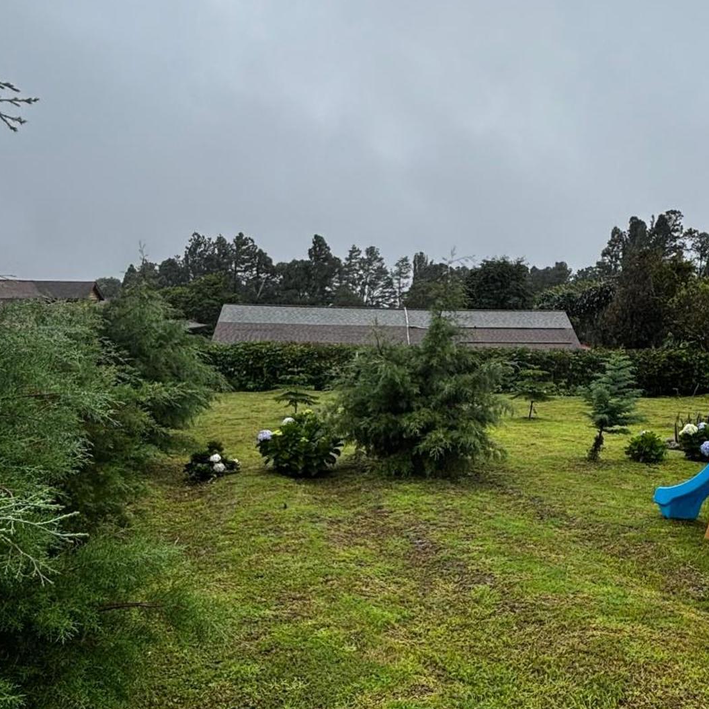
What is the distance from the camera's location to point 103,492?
2594 millimetres

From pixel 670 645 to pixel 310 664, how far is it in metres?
1.54

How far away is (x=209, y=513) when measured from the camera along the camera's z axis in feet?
17.1

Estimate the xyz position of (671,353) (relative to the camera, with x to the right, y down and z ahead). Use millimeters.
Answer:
(9588, -37, 17620)

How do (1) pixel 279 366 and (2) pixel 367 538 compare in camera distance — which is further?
(1) pixel 279 366

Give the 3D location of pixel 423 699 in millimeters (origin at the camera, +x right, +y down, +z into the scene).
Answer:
(256, 1278, 2214)

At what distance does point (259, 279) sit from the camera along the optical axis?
209ft

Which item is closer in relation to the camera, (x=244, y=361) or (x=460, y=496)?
(x=460, y=496)

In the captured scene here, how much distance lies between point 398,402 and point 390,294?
5865cm

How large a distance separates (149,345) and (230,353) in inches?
484

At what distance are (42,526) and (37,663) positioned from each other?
0.51 metres

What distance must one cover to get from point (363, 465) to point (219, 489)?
1610 millimetres

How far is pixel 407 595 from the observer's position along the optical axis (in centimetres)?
326

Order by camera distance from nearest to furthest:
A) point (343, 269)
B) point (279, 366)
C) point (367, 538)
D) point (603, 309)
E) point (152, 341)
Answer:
point (367, 538), point (152, 341), point (279, 366), point (603, 309), point (343, 269)

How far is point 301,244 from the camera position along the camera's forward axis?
63563 mm

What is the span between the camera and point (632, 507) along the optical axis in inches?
194

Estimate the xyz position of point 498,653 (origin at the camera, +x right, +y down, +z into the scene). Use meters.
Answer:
(0.62, 1.28, 2.52)

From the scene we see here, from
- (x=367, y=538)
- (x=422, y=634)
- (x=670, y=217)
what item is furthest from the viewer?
(x=670, y=217)

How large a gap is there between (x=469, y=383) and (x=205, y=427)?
19.9ft

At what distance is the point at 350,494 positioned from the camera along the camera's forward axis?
18.8ft

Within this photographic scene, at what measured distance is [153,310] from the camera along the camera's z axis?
7.94 m

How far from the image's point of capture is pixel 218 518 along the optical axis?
502cm

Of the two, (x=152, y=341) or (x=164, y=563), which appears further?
(x=152, y=341)
